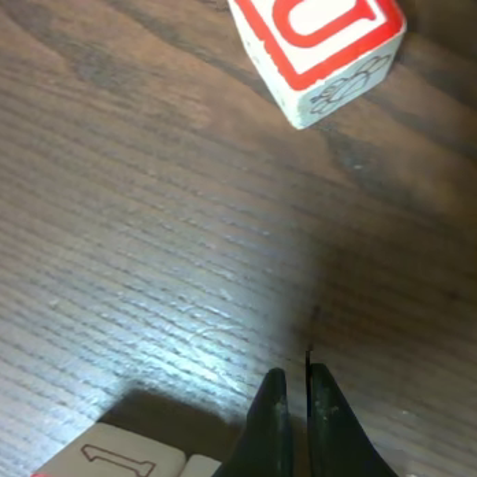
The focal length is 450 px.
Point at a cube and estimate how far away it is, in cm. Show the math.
Location: (113, 461)
Opposite edges: (52, 458), (184, 458)
Size in pixels = 184 - 52 = 132 px
Physical size ≈ 3.3 cm
Distance from the camera = focal length * physical size / size in pixels = 450 * 3.3 / 132 = 11.2 cm
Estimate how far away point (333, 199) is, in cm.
12.5
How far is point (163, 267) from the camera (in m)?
0.128
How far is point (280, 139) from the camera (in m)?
0.126
